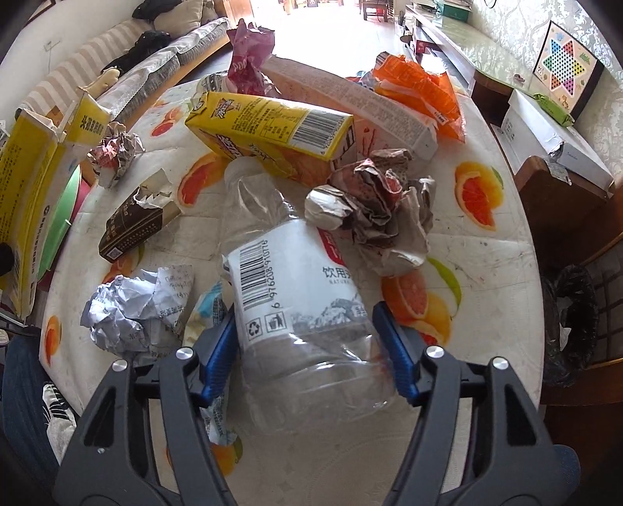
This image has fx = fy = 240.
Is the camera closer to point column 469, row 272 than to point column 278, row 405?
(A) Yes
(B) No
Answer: (B) No
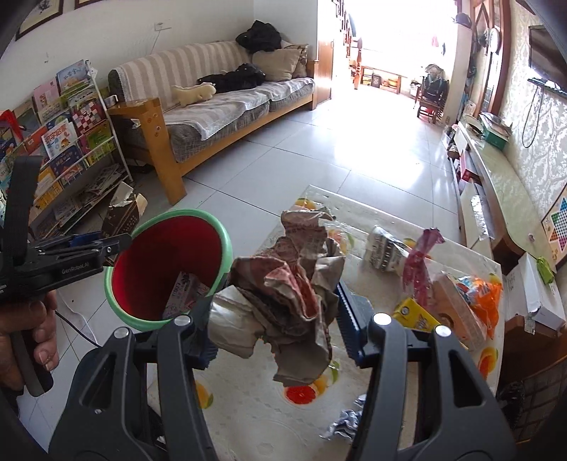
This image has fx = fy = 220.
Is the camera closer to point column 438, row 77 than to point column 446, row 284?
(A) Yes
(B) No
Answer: (B) No
